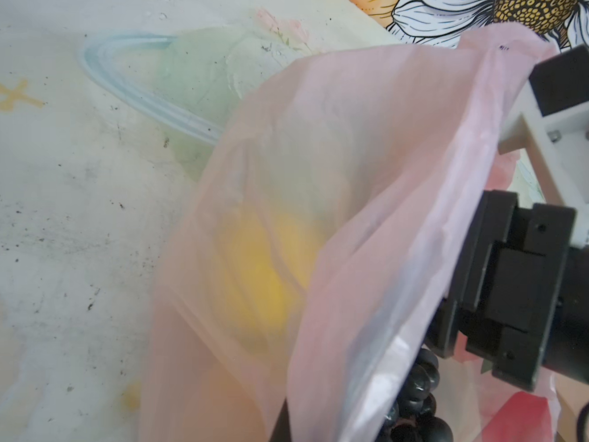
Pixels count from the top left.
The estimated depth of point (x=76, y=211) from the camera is 177 millimeters.
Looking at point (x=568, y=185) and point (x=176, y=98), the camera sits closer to point (x=568, y=185).
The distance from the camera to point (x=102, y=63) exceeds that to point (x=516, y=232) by 107 millimeters.
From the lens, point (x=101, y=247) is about 175 millimeters away.
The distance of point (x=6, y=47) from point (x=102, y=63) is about 47 millimeters.
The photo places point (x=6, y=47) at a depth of 195 millimeters.
